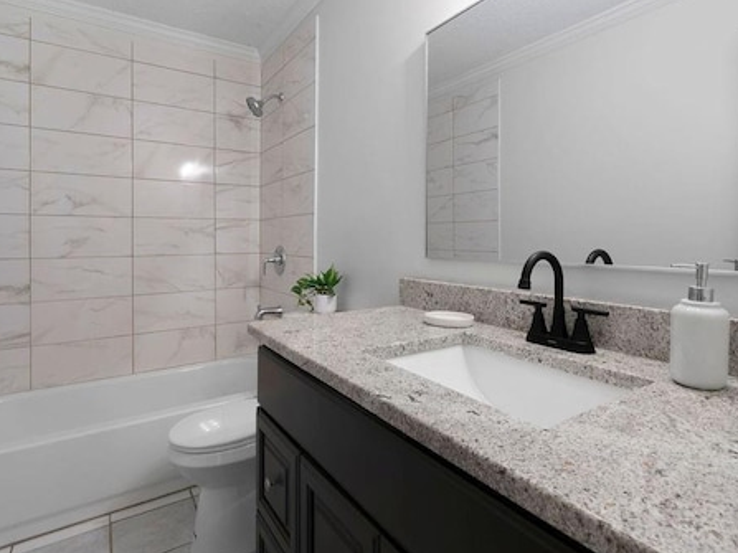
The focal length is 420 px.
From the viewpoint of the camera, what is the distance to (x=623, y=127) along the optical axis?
0.86 m

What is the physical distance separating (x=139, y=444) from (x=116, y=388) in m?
0.56

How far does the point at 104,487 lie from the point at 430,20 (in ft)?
7.21

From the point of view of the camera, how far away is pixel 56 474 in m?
1.74

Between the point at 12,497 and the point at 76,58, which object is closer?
the point at 12,497

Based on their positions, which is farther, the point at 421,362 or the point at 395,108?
the point at 395,108

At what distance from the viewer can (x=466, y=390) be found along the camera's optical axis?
938 millimetres

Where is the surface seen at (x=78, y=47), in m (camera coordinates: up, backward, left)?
(1.21, -2.17, 1.52)

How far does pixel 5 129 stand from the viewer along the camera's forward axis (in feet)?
6.73

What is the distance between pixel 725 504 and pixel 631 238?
0.62 meters

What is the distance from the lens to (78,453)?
1.77 meters

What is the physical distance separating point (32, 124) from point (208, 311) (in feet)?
4.30

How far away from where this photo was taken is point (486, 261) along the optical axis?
117 centimetres

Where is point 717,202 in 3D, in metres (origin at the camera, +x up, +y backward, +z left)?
(0.13, -0.73, -0.62)

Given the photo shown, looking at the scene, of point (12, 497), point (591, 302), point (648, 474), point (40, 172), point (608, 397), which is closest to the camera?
point (648, 474)

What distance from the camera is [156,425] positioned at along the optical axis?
1931 millimetres

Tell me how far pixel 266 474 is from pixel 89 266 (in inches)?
72.0

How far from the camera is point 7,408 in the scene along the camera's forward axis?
6.80ft

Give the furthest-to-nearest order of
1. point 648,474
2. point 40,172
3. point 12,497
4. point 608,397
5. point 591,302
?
point 40,172 → point 12,497 → point 591,302 → point 608,397 → point 648,474

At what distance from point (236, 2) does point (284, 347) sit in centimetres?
198

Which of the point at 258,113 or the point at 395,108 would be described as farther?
the point at 258,113

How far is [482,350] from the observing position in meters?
0.97

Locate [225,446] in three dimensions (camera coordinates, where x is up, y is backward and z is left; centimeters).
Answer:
(-61, -156, 51)
